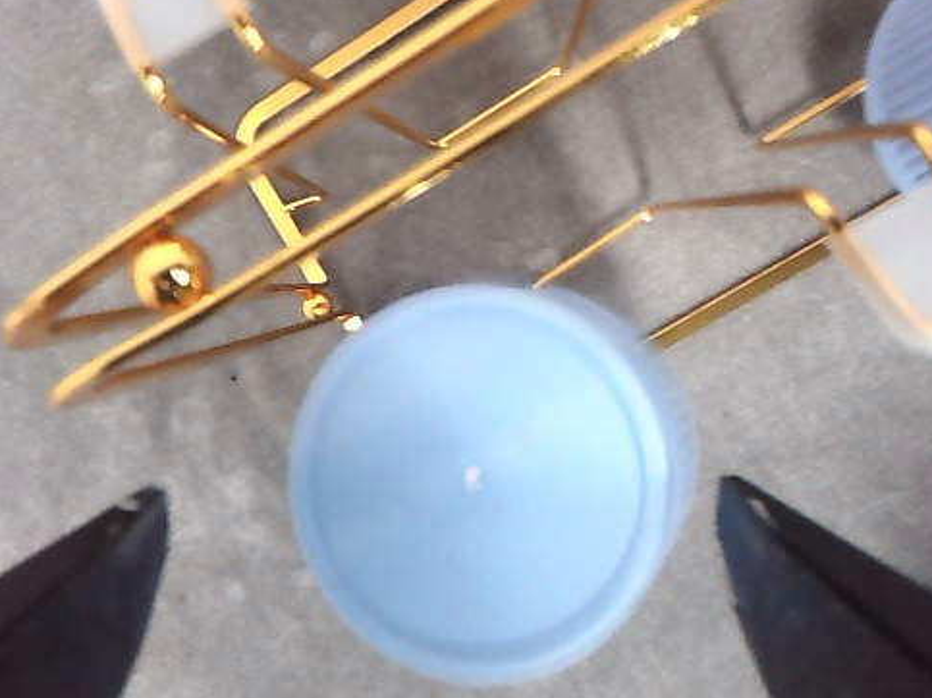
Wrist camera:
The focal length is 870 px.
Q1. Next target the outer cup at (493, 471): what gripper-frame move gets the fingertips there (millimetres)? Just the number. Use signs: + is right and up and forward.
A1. 6, 1, 7

